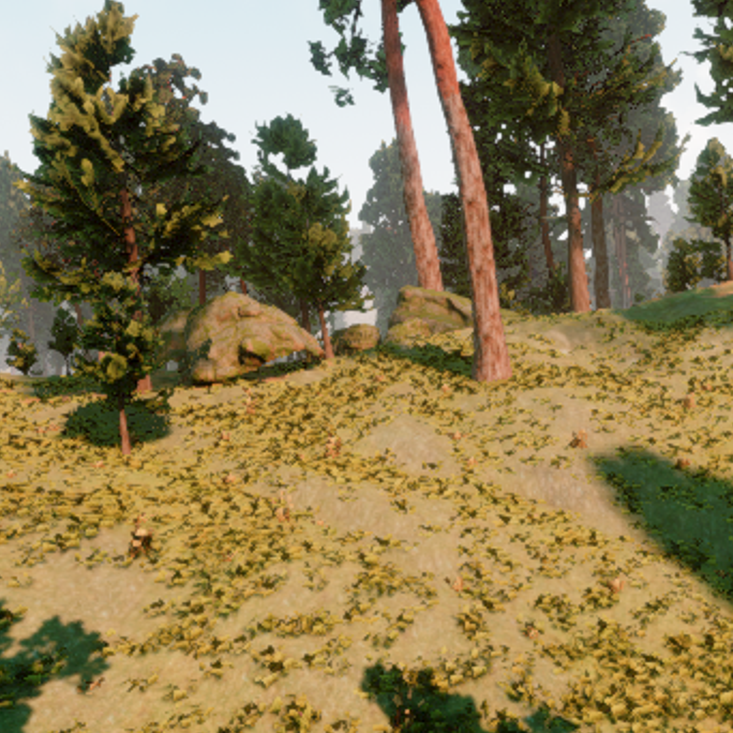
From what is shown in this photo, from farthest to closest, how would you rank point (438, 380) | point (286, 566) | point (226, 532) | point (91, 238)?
point (91, 238), point (438, 380), point (226, 532), point (286, 566)

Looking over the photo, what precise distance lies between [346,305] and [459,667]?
31321 mm

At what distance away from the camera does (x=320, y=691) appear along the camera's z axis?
1388 centimetres

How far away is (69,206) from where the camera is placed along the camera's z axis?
2919 centimetres

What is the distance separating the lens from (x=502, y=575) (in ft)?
58.5

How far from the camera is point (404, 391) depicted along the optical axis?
29809 mm

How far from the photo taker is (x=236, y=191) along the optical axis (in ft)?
212

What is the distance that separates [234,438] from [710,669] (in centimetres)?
1669

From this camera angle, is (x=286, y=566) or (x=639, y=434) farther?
(x=639, y=434)

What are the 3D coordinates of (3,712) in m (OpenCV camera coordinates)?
(-6.68, 6.46, 13.00)

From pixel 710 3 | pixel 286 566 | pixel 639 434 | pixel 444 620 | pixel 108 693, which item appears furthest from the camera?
pixel 710 3

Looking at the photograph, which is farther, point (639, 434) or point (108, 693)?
point (639, 434)

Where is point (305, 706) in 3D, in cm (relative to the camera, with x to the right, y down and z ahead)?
(-116, 675, 1341)

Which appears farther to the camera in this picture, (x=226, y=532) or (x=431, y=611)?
(x=226, y=532)

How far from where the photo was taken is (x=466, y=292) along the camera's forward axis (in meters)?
54.4

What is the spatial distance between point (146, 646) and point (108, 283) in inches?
530

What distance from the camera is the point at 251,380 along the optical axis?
1306 inches

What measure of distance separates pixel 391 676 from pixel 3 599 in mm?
8622

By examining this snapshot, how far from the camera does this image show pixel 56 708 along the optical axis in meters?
13.4

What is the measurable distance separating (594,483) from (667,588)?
16.4 ft

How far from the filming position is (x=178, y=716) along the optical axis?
13491 mm

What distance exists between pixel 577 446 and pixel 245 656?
14125 millimetres

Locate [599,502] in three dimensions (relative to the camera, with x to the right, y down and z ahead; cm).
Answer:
(760, 446, 2155)
